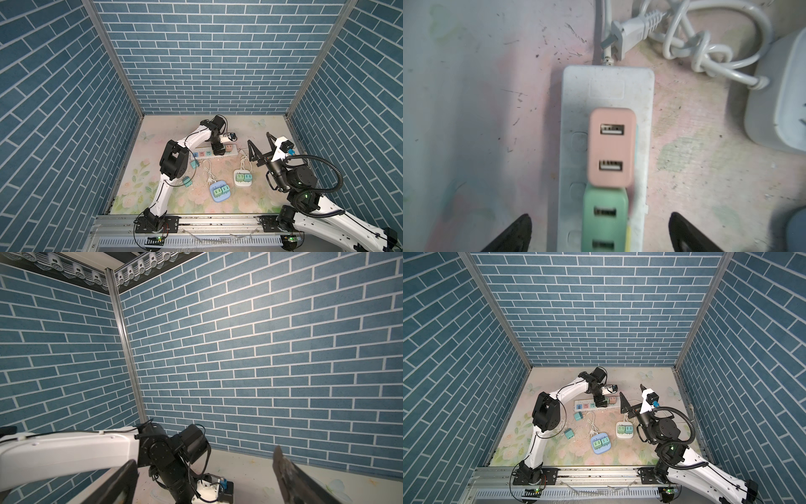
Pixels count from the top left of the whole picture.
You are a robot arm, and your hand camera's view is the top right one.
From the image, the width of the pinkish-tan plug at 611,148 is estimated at 2.6 centimetres.
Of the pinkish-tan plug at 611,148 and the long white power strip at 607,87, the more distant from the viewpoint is the long white power strip.
